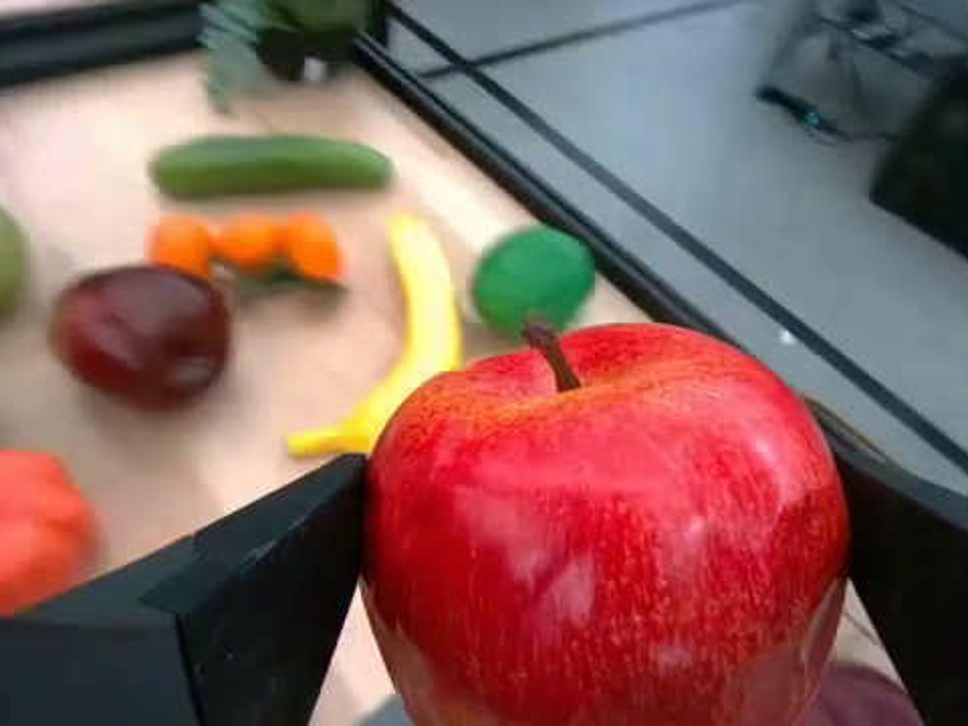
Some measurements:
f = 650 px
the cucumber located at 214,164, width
3.9 cm

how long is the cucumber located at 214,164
16.2 cm

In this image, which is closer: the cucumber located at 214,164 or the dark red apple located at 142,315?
The dark red apple

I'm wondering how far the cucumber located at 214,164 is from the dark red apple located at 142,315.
17.5 cm

